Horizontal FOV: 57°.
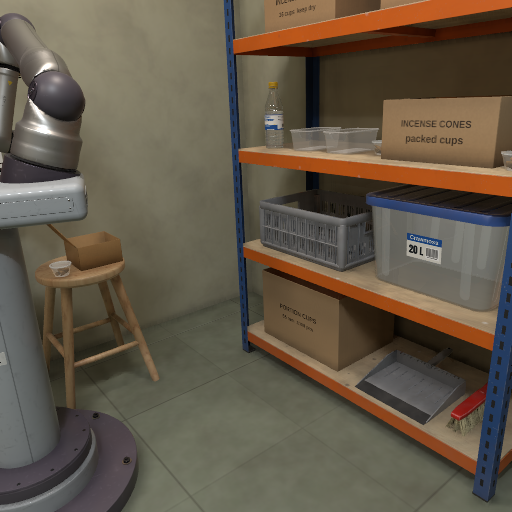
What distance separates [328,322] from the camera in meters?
1.517

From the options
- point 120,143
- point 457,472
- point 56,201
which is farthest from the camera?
point 120,143

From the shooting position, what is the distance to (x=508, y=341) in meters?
1.010

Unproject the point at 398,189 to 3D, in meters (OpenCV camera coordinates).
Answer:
(0.419, -0.196, 1.373)

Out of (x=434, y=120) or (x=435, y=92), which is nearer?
(x=434, y=120)

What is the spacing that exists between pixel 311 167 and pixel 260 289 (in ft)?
3.739

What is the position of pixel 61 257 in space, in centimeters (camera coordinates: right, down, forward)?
(-70.1, 0.5, 168.3)

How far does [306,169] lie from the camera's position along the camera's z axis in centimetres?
137.7

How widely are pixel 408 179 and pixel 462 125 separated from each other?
163 millimetres

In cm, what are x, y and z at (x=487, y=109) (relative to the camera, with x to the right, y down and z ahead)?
(49.9, -31.6, 100.6)

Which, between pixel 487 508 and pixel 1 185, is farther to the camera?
pixel 487 508

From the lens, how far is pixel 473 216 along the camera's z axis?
1.059 m

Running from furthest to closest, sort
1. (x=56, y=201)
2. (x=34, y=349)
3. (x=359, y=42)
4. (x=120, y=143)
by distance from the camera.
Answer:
(x=120, y=143) → (x=359, y=42) → (x=34, y=349) → (x=56, y=201)

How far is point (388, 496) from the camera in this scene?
3.867ft

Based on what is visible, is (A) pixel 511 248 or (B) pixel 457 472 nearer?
(A) pixel 511 248

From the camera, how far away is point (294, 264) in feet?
4.999

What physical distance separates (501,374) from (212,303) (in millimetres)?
1489

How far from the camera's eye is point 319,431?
1417mm

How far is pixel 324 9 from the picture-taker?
4.246ft

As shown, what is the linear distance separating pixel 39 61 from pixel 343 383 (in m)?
1.207

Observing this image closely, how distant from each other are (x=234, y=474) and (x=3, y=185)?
3.029 feet

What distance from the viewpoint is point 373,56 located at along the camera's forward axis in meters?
1.573

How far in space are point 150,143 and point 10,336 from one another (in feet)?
3.598
